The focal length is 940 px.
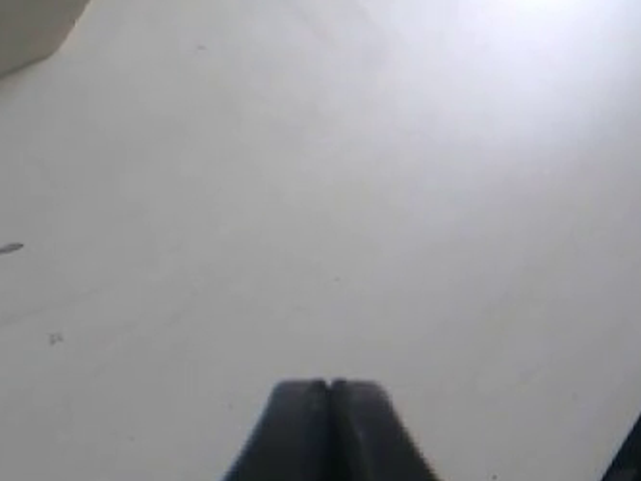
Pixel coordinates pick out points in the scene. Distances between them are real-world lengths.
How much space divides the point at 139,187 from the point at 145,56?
5.4cm

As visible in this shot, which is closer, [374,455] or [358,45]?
[374,455]

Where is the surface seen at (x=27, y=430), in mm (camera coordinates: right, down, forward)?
(-87, 56, 285)

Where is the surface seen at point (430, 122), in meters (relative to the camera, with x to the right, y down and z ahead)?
(0.049, -0.053, 0.420)

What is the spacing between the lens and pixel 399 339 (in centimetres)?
37.0

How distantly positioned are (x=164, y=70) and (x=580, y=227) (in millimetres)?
214

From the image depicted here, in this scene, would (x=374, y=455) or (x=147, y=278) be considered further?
(x=147, y=278)

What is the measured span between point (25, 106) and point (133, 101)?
39 mm

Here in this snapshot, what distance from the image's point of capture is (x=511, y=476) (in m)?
0.38

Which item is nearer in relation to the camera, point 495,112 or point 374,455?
point 374,455

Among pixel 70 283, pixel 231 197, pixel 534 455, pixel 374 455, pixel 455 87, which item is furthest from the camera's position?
pixel 455 87

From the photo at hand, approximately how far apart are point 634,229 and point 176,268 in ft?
0.82

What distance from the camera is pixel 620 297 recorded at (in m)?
0.45

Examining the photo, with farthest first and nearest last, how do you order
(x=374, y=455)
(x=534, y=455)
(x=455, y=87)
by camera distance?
(x=455, y=87)
(x=534, y=455)
(x=374, y=455)

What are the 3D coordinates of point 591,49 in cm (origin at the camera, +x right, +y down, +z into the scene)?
(14.5, -10.2, 50.2)

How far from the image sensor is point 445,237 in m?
0.40

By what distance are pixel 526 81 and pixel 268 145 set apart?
161 mm

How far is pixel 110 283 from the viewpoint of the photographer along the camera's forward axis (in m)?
0.31

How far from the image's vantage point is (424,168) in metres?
0.41

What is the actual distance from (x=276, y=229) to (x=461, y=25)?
0.16 m

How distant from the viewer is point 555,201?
447mm

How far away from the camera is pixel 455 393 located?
37.6cm

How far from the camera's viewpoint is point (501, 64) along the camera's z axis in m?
0.46
